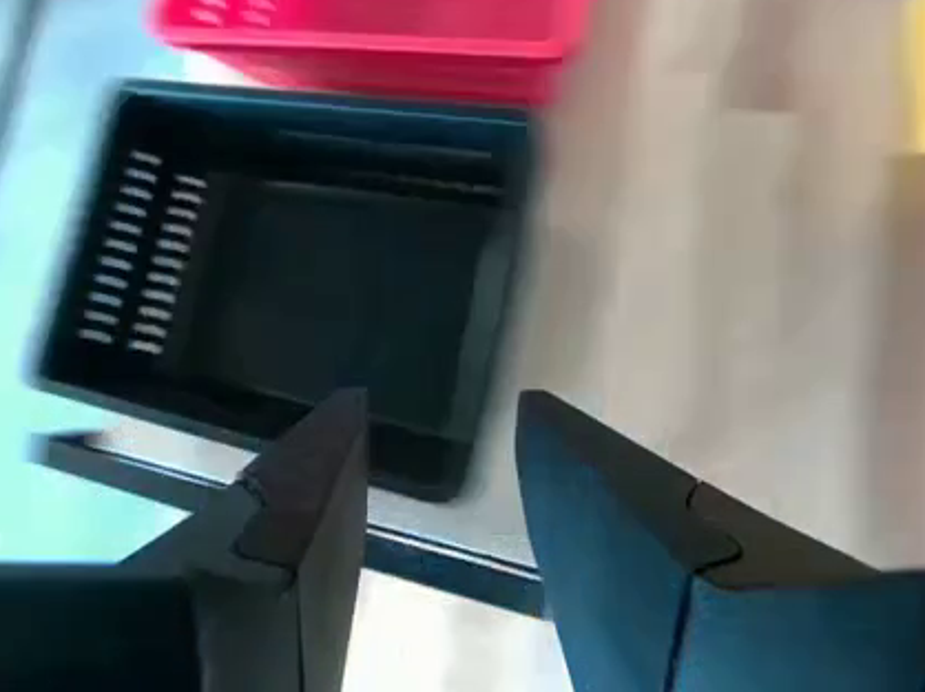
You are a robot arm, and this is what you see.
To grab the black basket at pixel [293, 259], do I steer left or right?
Left.
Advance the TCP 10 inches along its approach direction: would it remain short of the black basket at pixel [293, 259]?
No.
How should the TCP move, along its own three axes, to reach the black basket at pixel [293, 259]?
Left by 2.0 inches, down by 1.1 inches and forward by 7.1 inches.
